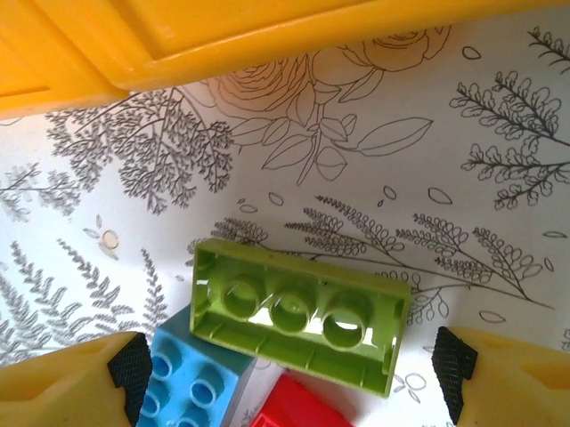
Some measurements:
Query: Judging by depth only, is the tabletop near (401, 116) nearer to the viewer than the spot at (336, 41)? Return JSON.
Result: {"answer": false}
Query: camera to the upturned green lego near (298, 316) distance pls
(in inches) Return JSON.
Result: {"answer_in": 4.2}
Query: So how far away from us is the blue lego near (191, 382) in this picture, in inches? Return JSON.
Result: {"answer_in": 4.2}
